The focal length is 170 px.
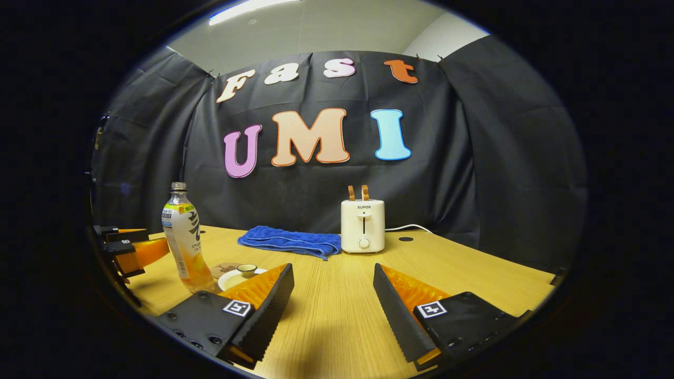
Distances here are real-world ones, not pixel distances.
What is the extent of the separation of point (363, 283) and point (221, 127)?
117.0 cm

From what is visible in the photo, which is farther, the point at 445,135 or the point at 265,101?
the point at 265,101

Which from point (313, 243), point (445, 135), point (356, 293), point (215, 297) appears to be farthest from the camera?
point (445, 135)

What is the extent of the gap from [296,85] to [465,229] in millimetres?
1309

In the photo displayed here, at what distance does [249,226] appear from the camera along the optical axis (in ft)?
2.481

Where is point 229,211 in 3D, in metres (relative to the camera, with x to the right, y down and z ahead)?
(-0.577, 0.101, 0.756)

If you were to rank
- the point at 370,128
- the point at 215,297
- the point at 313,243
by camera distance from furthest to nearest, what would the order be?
1. the point at 370,128
2. the point at 313,243
3. the point at 215,297

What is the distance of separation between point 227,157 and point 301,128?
46.5 centimetres

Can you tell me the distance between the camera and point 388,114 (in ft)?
2.497

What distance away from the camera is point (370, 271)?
0.324 meters

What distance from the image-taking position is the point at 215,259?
1.081 ft

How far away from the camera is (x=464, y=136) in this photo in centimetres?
60.8

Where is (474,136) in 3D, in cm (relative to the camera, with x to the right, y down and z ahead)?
(65.9, -32.3, 58.0)

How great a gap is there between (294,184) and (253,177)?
228 millimetres

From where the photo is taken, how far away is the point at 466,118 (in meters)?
0.613

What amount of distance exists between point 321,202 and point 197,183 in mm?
779

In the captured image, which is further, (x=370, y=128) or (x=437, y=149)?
(x=370, y=128)

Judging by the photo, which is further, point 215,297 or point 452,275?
point 452,275

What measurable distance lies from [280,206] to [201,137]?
2.673 feet

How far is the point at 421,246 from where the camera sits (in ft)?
1.492

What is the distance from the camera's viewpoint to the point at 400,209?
2.243ft

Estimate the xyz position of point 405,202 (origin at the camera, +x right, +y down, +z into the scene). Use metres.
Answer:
(0.282, 0.038, 0.677)

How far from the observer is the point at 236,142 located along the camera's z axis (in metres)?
0.798
